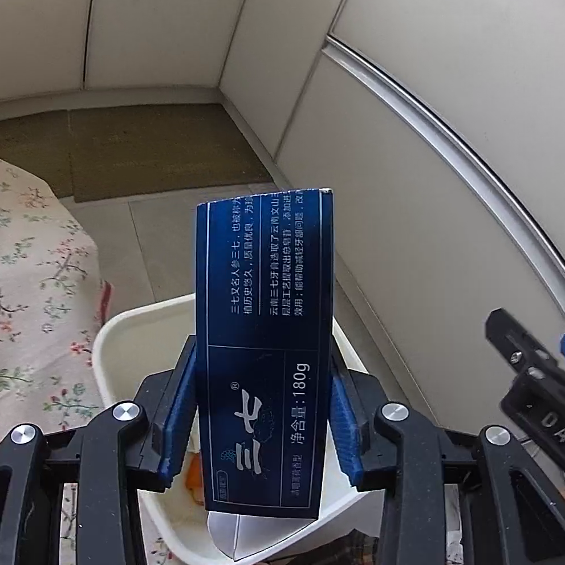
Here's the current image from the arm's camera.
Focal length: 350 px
The dark blue toothpaste box is at a depth of 3.9 inches.
The estimated width of the dark blue toothpaste box is 1.5 inches.
